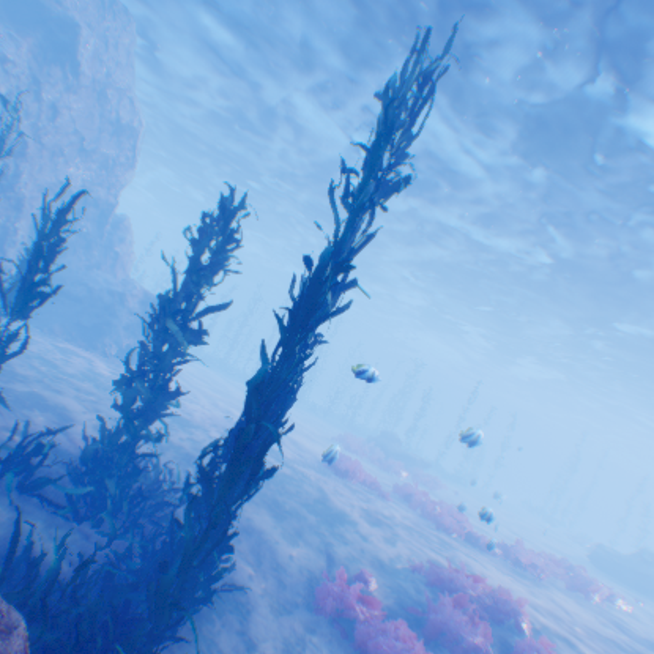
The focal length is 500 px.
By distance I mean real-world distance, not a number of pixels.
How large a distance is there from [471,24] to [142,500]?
13.8 meters

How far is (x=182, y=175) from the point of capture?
40653 millimetres

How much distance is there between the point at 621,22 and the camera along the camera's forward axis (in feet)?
38.9

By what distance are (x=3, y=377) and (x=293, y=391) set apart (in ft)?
24.4

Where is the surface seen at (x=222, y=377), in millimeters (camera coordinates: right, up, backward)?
(-7410, -3682, -35055)

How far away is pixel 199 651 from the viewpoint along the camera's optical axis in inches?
267

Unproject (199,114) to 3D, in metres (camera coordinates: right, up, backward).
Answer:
(-6.81, 11.08, -27.24)

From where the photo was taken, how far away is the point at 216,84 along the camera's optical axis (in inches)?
911

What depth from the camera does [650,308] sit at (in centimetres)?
2500

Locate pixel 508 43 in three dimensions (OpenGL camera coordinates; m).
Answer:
(4.60, 7.19, -13.76)

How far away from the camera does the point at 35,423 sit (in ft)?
30.3

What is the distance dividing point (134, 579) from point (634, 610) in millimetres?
20576

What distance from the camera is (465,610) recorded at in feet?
33.9

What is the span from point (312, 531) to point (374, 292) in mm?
39280

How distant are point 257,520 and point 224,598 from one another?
110 inches

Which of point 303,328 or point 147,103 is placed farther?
point 147,103

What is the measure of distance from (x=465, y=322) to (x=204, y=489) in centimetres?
3978

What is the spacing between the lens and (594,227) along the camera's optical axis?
20346 mm

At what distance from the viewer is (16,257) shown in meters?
17.1

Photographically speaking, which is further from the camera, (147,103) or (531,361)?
(531,361)

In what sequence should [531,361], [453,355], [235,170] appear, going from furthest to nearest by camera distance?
[453,355] → [531,361] → [235,170]

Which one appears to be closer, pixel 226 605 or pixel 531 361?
pixel 226 605

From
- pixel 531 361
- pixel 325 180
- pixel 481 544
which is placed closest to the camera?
pixel 481 544
